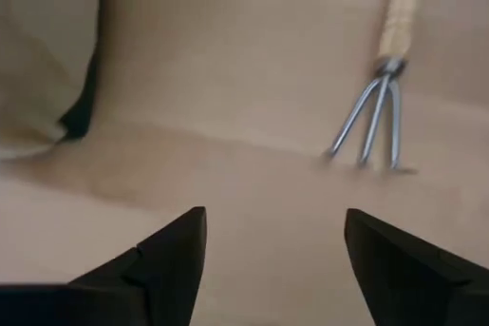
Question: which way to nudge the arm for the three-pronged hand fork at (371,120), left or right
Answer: Right.

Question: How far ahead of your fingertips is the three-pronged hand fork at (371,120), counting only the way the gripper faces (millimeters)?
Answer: 72 millimeters.

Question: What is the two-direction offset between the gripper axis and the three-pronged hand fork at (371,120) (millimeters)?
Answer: Right: 56 millimeters, up: 22 millimeters.

